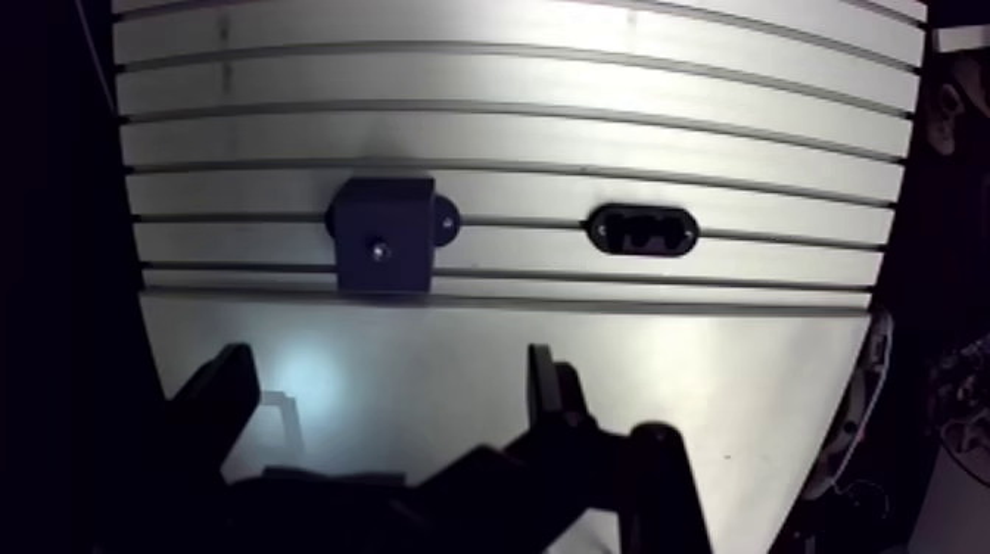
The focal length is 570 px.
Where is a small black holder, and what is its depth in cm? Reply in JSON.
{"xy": [389, 220], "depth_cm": 41.7}
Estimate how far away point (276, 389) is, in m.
0.547
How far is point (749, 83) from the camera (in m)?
0.443
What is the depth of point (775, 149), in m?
0.466
